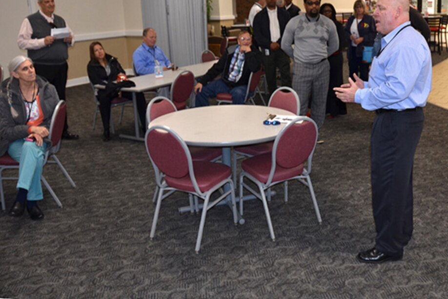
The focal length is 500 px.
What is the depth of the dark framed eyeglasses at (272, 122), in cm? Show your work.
Endpoints: (263, 122), (280, 122)
Actual span ≈ 13.6 cm
Span in pixels = 280 - 263 = 17 px
Depth = focal length · actual span / span in pixels = 500 · 13.6 / 17 = 400.0 cm
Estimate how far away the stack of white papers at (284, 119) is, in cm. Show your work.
Endpoints: (274, 117), (298, 117)
Actual span ≈ 19.7 cm
Span in pixels = 298 - 274 = 24 px
Depth = focal length · actual span / span in pixels = 500 · 19.7 / 24 = 410.4 cm
